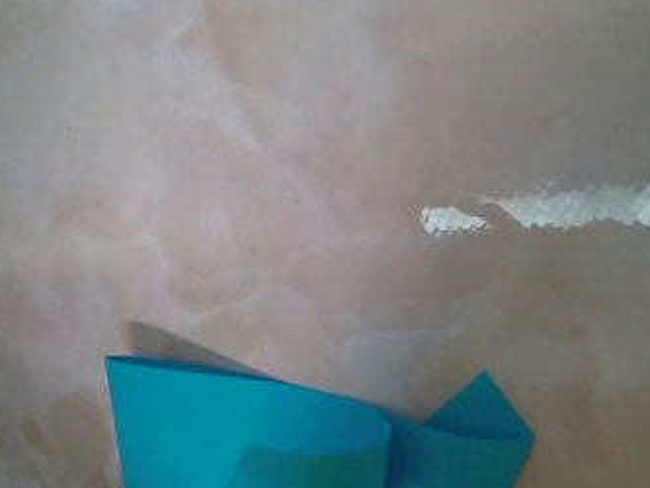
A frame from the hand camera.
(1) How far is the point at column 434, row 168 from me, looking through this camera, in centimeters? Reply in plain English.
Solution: From the lens, the point at column 434, row 168 is about 9.8 centimeters away.
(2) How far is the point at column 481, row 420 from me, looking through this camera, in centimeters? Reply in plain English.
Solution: From the lens, the point at column 481, row 420 is about 9.9 centimeters away.
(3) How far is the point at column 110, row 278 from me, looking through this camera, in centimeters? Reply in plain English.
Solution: From the lens, the point at column 110, row 278 is about 15.0 centimeters away.
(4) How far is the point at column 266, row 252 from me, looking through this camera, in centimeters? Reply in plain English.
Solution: From the lens, the point at column 266, row 252 is about 12.0 centimeters away.
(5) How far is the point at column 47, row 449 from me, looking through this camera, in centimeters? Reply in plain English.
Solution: From the lens, the point at column 47, row 449 is about 17.9 centimeters away.
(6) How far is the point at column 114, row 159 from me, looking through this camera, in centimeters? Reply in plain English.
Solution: From the lens, the point at column 114, row 159 is about 14.3 centimeters away.
